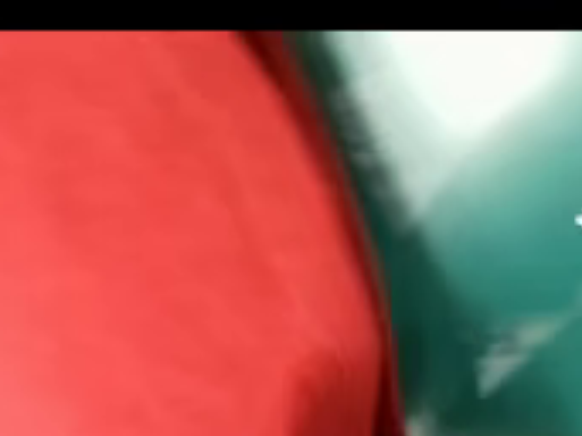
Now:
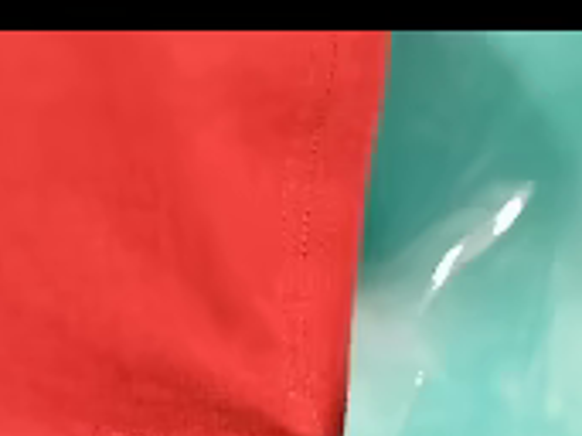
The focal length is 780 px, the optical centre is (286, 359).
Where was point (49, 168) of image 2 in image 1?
[131, 364]
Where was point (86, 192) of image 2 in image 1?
[180, 391]
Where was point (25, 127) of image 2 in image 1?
[93, 319]
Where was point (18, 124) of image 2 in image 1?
[85, 315]
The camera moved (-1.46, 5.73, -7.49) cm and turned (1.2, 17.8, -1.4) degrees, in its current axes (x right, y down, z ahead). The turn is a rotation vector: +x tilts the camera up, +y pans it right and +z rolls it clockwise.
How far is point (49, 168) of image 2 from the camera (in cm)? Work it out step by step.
Same point in image 1: (131, 364)
Lens distortion: small
Corrected for the turn = (131, 364) rotated by (-1.2, -17.8, 1.4) degrees = (-147, 375)
Parallax in y = 375 - 168 = 207 px
Pixels from centre = 375 - 359 = 16 px
Depth = (focal length * move down - pixels from centre * move ahead) / parallax = (780 * 5.73 - 16 * (-7.49)) / 207 = (4469.4 - (-119.84)) / 207 = 4589.24 / 207 = 22.2 cm
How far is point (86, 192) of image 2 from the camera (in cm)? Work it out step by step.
Same point in image 1: (180, 391)
Lens distortion: small
Corrected for the turn = (180, 391) rotated by (-1.2, -17.8, 1.4) degrees = (-88, 405)
Parallax in y = 405 - 192 = 213 px
Pixels from centre = 405 - 359 = 46 px
Depth = (focal length * move down - pixels from centre * move ahead) / parallax = (780 * 5.73 - 46 * (-7.49)) / 213 = (4469.4 - (-344.54)) / 213 = 4813.94 / 213 = 22.6 cm
